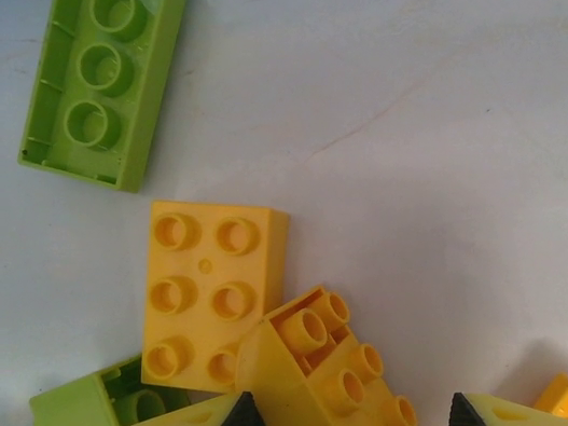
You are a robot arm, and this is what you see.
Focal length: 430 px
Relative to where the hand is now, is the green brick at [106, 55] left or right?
left
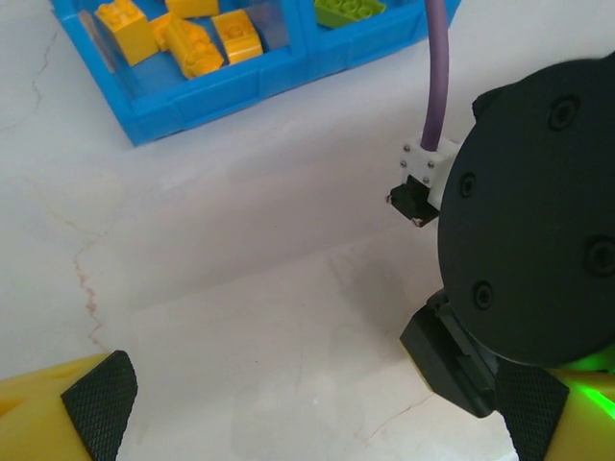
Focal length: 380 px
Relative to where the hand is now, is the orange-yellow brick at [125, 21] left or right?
left
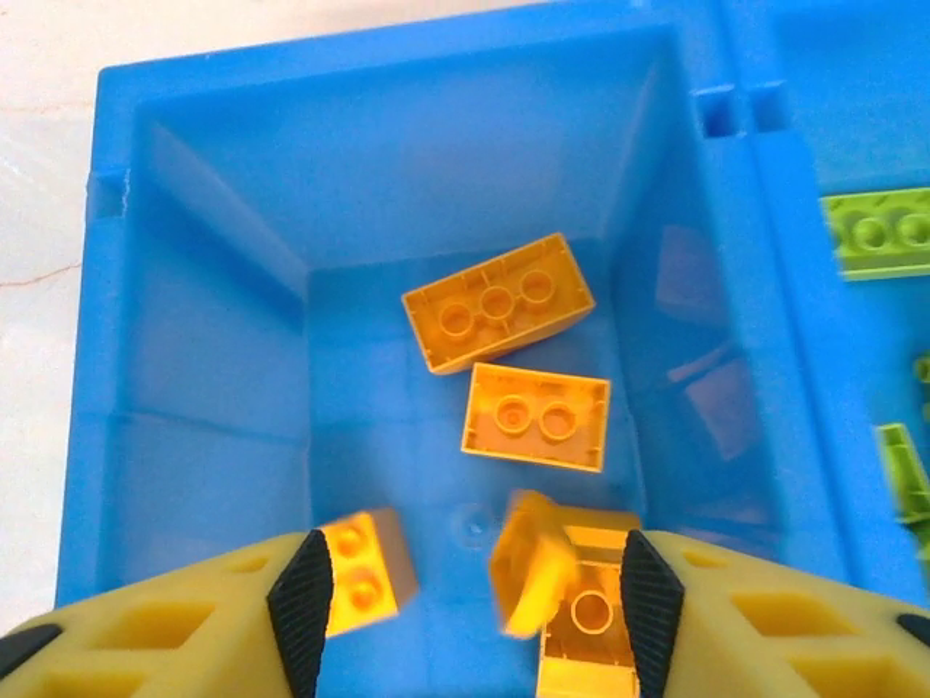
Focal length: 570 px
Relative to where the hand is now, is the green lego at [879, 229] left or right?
right
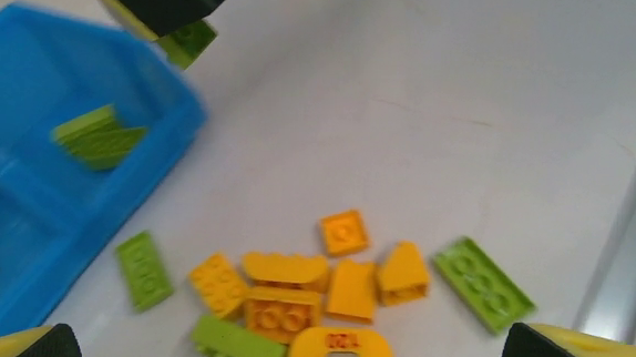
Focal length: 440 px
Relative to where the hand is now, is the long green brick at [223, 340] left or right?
left
